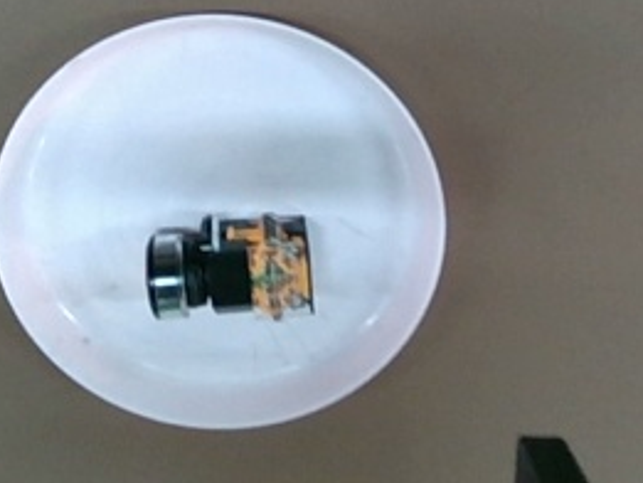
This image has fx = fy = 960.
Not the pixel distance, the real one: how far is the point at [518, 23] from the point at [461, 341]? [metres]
0.146

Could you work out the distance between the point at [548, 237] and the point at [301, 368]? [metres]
0.122

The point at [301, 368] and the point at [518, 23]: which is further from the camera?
point at [301, 368]

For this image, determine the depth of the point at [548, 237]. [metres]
0.416

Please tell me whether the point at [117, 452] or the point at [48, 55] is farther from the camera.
point at [117, 452]

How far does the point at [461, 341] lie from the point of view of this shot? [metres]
0.437

